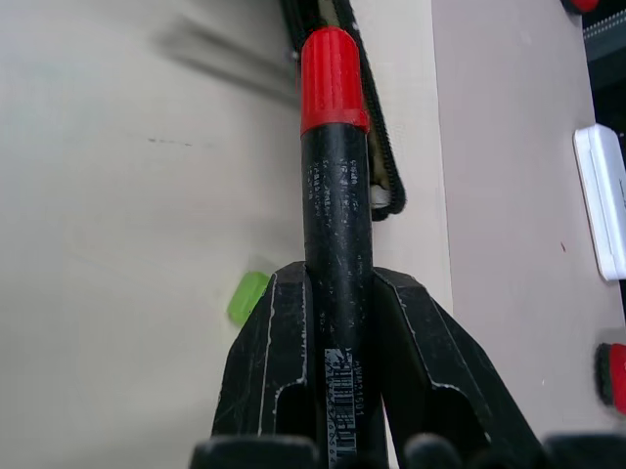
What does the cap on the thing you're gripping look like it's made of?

It looks like it's made of plastic.

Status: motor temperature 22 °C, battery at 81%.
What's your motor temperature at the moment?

My motor temperature is 22 °C.

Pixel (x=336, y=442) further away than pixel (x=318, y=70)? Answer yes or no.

no

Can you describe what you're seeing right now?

My black gripper fingers are holding a black marker with a red cap above a pale surface, with a small green object, a dark zippered item and a white object around it.

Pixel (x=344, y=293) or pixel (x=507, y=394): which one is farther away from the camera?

pixel (x=344, y=293)

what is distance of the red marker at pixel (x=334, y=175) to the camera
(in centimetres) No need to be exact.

9

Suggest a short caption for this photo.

Gripper holding a red-capped marker

